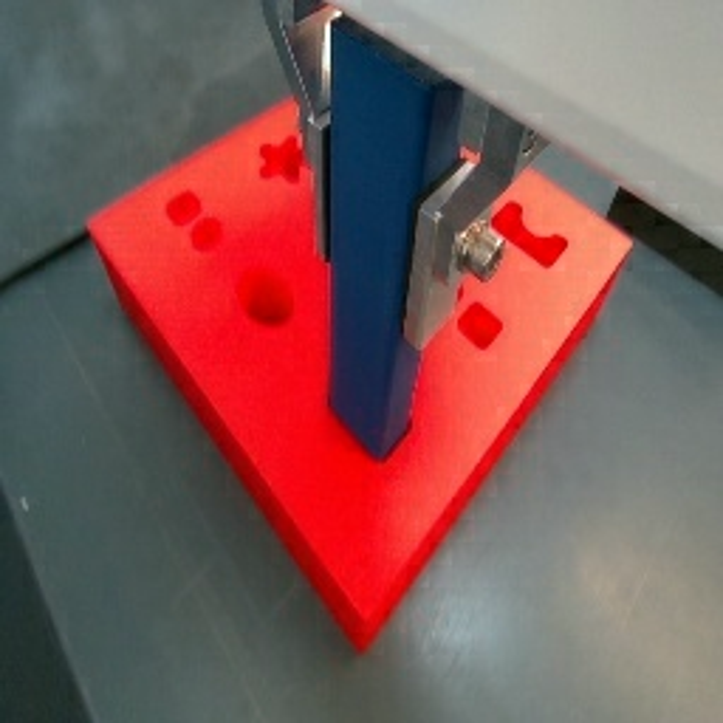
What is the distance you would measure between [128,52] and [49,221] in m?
0.111

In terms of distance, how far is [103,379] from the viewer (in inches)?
10.43

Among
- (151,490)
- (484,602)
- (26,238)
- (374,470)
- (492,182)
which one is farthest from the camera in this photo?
(26,238)

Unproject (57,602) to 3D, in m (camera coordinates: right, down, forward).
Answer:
(-0.139, 0.084, 0.206)

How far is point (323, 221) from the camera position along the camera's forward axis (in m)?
0.139

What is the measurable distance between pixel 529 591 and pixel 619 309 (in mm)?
173

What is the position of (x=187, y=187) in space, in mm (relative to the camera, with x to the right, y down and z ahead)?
(-102, -82, 272)

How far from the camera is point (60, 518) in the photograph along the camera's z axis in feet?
0.737

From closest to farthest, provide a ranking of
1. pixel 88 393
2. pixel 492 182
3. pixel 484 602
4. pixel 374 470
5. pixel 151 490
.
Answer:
pixel 492 182
pixel 374 470
pixel 484 602
pixel 151 490
pixel 88 393

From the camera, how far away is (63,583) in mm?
210

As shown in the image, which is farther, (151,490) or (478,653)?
(151,490)

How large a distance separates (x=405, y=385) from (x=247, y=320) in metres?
0.098

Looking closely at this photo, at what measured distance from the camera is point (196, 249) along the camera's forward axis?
0.247 metres

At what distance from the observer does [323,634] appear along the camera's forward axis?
0.664 feet

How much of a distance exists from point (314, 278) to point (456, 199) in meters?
0.140

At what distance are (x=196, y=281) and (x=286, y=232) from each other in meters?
0.055

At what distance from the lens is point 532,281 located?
243 millimetres

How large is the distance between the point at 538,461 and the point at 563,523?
2.8 centimetres

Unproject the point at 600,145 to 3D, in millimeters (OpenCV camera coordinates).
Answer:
(34, -23, 61)

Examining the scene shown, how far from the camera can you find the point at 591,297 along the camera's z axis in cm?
23.8

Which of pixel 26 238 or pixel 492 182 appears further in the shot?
pixel 26 238

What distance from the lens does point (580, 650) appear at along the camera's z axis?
201mm
